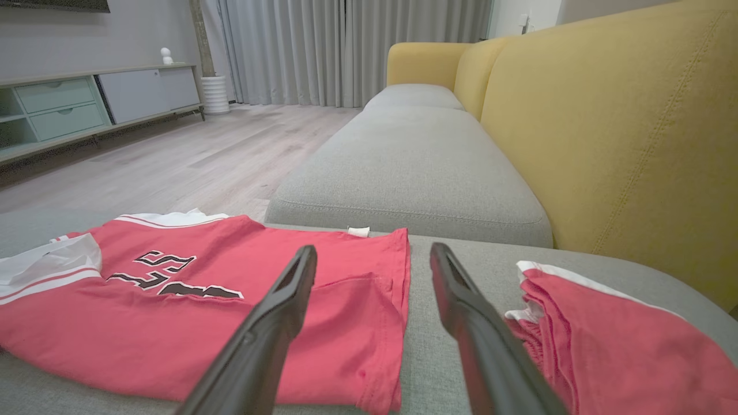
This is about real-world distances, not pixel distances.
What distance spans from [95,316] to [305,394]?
18.3 cm

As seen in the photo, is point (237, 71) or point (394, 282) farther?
point (237, 71)

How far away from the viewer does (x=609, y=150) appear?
1.380 ft

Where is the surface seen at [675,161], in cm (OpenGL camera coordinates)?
(40.3, 9.0, -35.4)

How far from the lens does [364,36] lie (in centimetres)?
307.2

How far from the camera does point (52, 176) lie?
1.521m

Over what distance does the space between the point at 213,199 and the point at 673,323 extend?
4.741ft

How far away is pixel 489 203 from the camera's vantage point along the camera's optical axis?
51.4 cm

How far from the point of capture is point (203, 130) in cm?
238.3

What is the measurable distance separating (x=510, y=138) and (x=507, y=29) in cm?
189.9

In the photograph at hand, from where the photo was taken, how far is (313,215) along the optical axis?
1.734 ft

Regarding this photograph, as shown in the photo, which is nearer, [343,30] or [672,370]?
[672,370]

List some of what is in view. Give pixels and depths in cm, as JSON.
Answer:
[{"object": "yellow backrest", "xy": [622, 132], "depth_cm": 39.9}, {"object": "garment", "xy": [173, 312], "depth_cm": 22.4}]

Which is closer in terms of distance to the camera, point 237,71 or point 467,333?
point 467,333

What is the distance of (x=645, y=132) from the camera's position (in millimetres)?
368

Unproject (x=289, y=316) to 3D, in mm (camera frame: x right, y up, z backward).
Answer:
(-23, -25, -81)

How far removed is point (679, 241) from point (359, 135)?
71.8cm

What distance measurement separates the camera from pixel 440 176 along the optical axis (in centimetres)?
57.7
